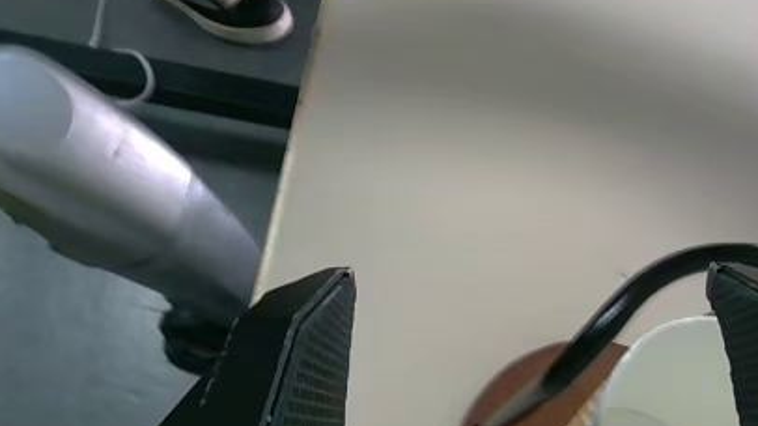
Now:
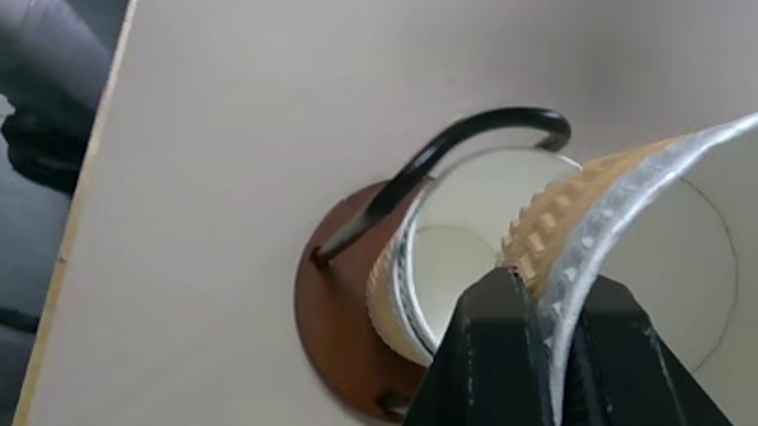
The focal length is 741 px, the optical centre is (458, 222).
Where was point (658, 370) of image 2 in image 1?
on the gripper
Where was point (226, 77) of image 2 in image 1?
[373, 255]
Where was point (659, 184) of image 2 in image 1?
moved
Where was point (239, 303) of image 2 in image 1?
out of view
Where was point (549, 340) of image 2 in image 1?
on the gripper
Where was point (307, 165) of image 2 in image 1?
[462, 341]
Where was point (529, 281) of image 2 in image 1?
on the gripper
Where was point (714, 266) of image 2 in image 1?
out of view
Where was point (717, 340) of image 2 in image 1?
out of view
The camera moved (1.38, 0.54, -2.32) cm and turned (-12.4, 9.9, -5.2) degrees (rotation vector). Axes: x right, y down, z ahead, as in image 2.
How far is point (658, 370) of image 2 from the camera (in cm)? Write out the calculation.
Same point in image 1: it moves with the camera, so can't triangulate
Estimated depth ≈ 6.9 cm
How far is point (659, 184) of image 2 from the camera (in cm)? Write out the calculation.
Same point in image 1: it moved, so can't triangulate
Estimated depth ≈ 7.8 cm
